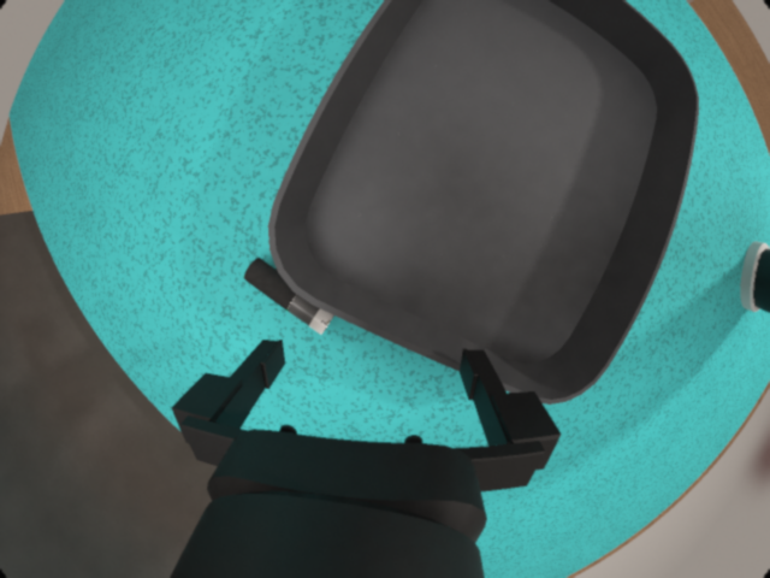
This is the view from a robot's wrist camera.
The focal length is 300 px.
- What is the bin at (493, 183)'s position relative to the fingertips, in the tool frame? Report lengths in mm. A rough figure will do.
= right 74, up 90, forward 56
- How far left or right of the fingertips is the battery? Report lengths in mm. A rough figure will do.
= left 57
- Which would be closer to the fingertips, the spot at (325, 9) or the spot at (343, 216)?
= spot at (343, 216)
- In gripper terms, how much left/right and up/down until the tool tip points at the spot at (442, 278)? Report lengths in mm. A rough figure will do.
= right 42, up 28
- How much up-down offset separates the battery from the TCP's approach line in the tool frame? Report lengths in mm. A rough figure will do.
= up 19
